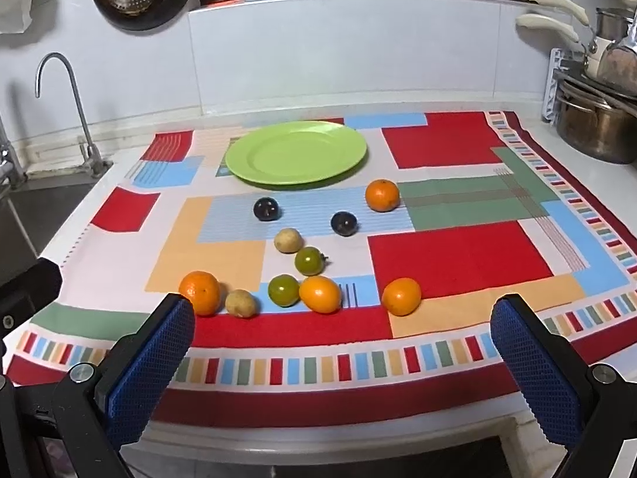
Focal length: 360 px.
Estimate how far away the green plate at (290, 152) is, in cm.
55.3
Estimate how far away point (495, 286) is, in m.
0.32
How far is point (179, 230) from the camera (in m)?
0.41
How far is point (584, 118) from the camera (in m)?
0.54
